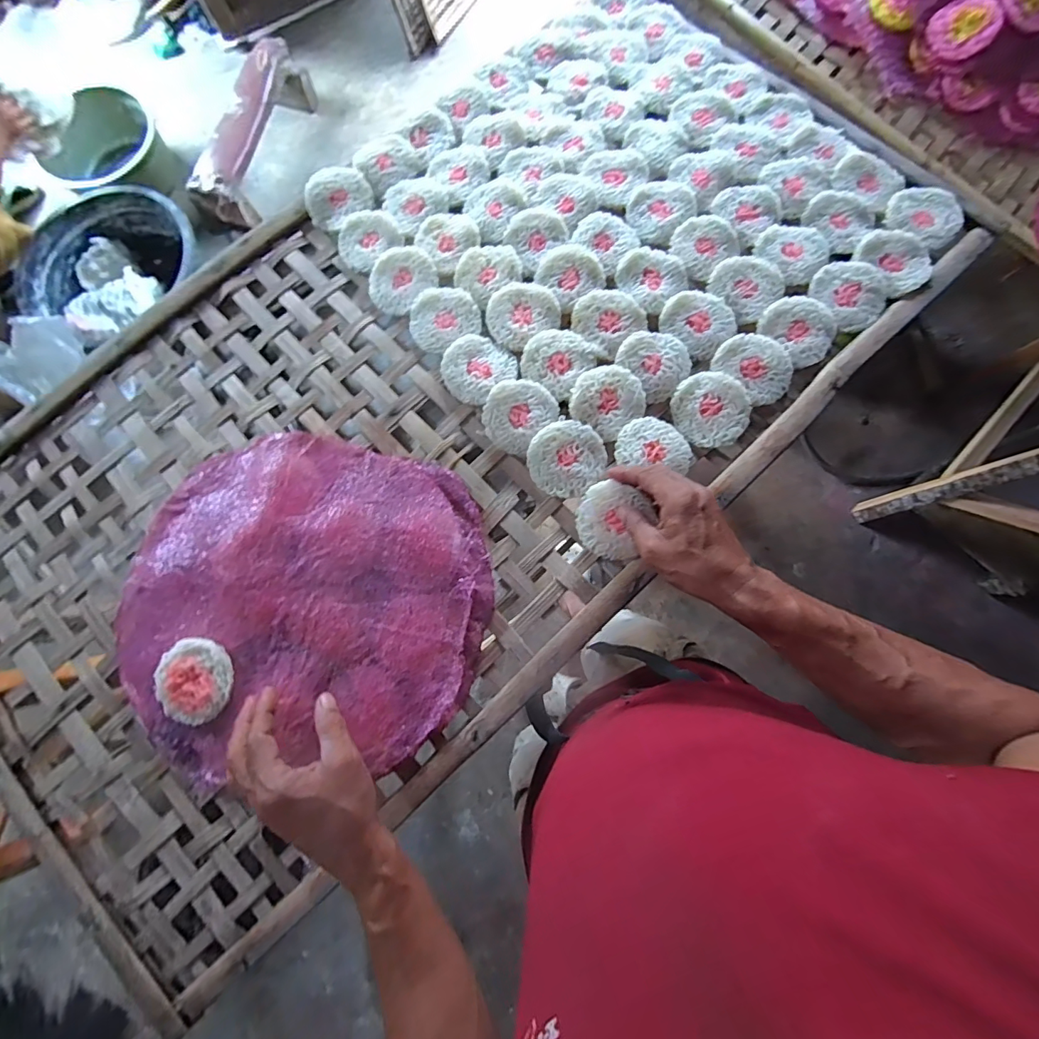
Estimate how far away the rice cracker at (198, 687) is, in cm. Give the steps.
Opposite edges: (193, 637), (193, 727)
Real span ≈ 8.7 cm
Apparent span = 727 − 637 = 90 px
Focal length ≈ 480 px
Distance from the camera = focal length × real span / apparent span = 480 × 8.7 / 90 = 46.4 cm
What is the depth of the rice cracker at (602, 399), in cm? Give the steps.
Opposite edges: (581, 374), (641, 417)
Real span ≈ 7.7 cm
Apparent span = √((641 − 581)² + (417 − 374)²) = 74 px
Distance from the camera = focal length × real span / apparent span = 480 × 7.7 / 74 = 49.9 cm
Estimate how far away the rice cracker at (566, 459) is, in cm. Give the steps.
Opposite edges: (526, 459), (607, 459)
Real span ≈ 8.3 cm
Apparent span = 607 − 526 = 81 px
Distance from the camera = focal length × real span / apparent span = 480 × 8.3 / 81 = 49.2 cm
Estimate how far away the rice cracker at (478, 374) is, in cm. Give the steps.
Opposite edges: (452, 396), (507, 351)
Real span ≈ 7.6 cm
Apparent span = √((507 − 452)² + (396 − 351)²) = 71 px
Distance from the camera = focal length × real span / apparent span = 480 × 7.6 / 71 = 51.4 cm
